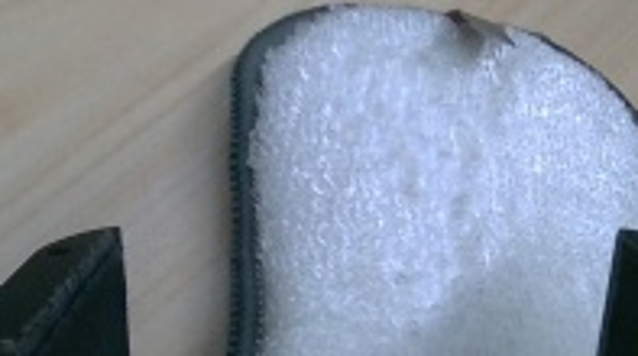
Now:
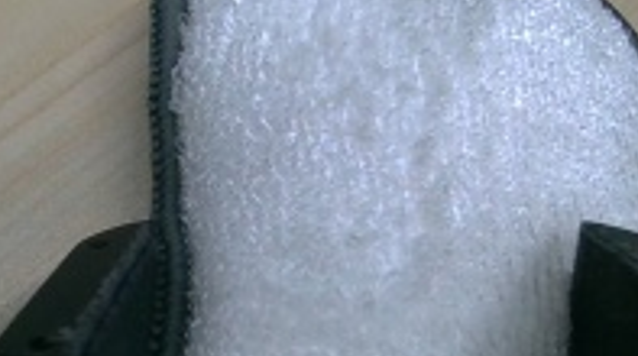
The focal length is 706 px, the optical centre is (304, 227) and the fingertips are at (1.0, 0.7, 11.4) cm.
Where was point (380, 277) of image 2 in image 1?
[424, 310]
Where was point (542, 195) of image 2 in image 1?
[558, 245]
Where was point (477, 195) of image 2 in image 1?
[504, 244]
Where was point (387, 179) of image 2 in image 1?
[429, 229]
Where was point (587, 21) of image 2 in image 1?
[595, 100]
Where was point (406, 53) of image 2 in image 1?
[444, 124]
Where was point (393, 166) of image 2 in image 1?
[434, 218]
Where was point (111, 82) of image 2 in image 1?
[180, 123]
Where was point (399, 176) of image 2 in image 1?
[440, 226]
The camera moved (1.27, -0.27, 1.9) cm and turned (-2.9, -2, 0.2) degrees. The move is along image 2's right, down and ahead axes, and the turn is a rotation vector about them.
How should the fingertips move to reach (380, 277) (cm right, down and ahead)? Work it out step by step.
Match in image 1: (424, 310)
Lens distortion: small
With the camera's turn undone = (424, 310) rotated by (2.9, 2, -0.2) degrees = (449, 274)
Parallax in x = 449 - 380 = 69 px
Pixels from centre = 449 - 304 = 145 px
Depth = (focal length * move right - pixels from centre * move ahead) / parallax = (706 * 1.27 - 145 * 1.9) / 69 = (896.62 - 275.5) / 69 = 621.12 / 69 = 9.0 cm
Right of the camera = (x - centre x) * depth / focal length = (380 - 304) * 9.0 / 706 = 1.0 cm
Down from the camera = (y - centre y) * depth / focal length = (277 - 227) * 9.0 / 706 = 0.6 cm
Offset = (right, down, depth) - fingertips = (1.0, 0.6, 9.0) - (1.0, 0.7, 11.4) = (0.0, -0.1, -2.4) cm
Would the fingertips close on that exact spot? yes
